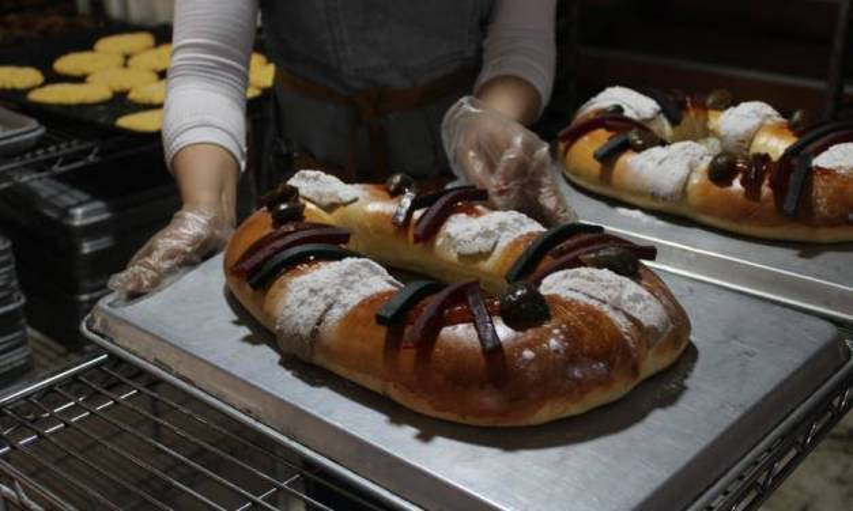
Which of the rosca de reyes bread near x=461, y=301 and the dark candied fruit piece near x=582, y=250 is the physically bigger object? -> the rosca de reyes bread
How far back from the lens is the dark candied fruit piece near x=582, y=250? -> roughly 118 centimetres
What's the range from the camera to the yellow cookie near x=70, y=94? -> roughly 201 centimetres
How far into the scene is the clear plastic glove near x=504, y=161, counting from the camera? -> roughly 141 centimetres
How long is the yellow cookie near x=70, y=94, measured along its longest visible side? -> roughly 11 centimetres
